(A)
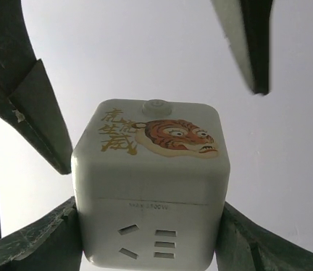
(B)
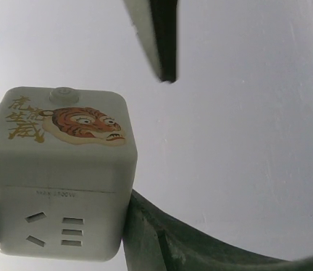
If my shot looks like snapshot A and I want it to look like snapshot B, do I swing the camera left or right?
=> right
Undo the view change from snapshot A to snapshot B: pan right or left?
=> left
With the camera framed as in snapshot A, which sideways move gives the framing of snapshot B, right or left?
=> right
